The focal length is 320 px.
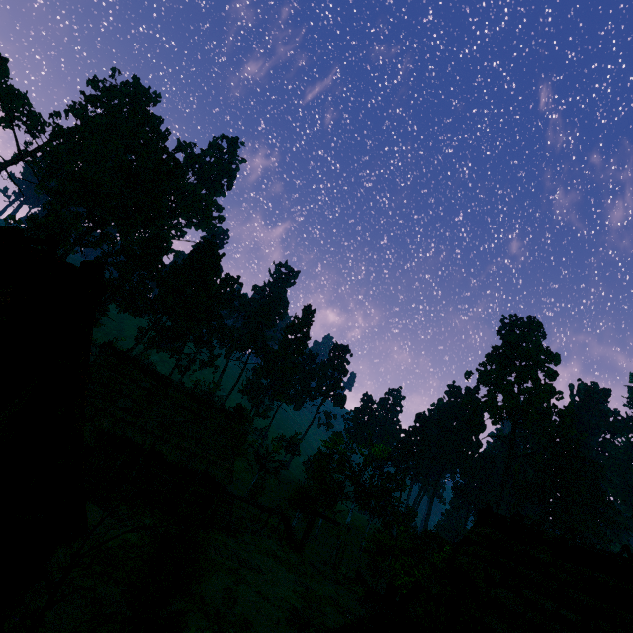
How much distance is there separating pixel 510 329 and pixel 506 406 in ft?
60.5

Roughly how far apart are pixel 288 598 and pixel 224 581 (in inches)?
165

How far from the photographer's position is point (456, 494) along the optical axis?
65.9 meters

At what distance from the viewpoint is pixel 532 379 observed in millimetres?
60625

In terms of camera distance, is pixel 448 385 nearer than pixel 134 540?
No

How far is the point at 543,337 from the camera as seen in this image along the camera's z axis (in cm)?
7088

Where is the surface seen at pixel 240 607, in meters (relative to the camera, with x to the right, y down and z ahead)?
(-3.35, 12.91, 14.02)

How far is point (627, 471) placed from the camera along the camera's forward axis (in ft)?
251

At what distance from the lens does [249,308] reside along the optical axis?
7631 cm

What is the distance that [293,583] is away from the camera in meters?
19.7

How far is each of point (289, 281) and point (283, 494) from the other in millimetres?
46540

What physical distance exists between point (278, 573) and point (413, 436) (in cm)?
5236

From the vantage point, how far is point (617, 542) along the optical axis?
69938 millimetres

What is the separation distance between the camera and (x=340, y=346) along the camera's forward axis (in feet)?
252

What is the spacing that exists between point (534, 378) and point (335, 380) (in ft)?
128

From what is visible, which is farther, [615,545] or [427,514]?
[615,545]

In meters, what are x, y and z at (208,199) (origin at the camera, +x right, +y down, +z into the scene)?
(-20.80, -22.51, 60.78)

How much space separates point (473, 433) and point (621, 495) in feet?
133

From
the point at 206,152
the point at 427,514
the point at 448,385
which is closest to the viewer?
the point at 427,514

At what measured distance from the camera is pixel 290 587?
61.8 feet

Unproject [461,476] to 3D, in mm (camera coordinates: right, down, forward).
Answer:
(29672, 32710, 64812)

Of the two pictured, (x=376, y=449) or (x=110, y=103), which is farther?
(x=110, y=103)

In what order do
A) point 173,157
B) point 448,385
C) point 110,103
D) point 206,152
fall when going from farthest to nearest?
1. point 448,385
2. point 206,152
3. point 110,103
4. point 173,157
